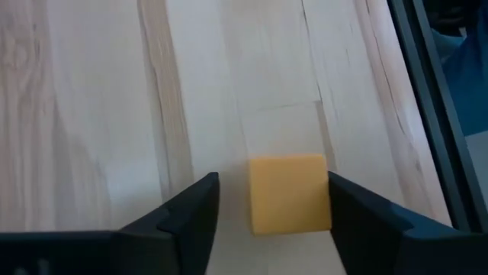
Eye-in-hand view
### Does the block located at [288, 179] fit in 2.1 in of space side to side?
Yes

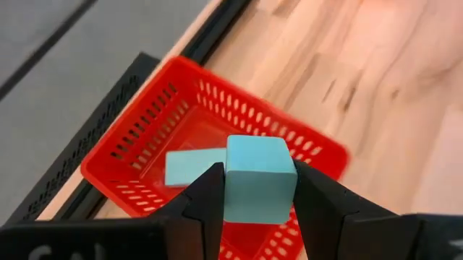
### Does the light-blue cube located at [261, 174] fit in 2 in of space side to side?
Yes

